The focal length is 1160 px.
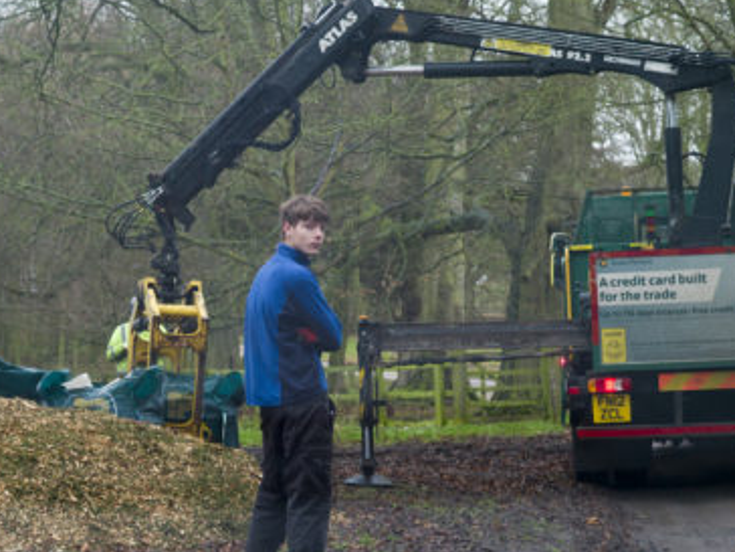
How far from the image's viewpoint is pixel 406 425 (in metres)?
19.6

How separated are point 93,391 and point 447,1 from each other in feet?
26.3

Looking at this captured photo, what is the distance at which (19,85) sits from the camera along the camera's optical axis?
1623 cm

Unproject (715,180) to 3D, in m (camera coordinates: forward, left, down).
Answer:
(10.97, -3.30, -0.90)

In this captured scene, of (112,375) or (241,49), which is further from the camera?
(112,375)

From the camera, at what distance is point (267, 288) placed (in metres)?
5.28

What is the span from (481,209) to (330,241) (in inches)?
134

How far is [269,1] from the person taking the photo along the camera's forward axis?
16238mm

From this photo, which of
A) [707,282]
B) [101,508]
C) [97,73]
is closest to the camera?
[101,508]

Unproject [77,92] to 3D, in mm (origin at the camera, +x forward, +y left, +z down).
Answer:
(16798, 4166, -2643)

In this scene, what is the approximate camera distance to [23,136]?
721 inches

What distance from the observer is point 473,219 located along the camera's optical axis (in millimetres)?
20113

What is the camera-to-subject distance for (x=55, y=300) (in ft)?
74.8

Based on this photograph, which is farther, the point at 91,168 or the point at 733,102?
the point at 91,168

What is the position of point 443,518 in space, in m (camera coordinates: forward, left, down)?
(8.51, -0.55, 1.77)

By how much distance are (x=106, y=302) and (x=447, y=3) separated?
32.6 feet

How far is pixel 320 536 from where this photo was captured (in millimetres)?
5216

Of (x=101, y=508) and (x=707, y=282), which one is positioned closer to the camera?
(x=101, y=508)

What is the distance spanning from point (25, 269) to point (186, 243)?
647cm

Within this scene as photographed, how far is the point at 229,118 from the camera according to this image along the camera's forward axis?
36.4ft

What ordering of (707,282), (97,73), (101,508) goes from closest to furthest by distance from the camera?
(101,508)
(707,282)
(97,73)

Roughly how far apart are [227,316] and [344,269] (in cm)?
202

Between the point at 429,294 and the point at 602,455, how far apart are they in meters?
14.5
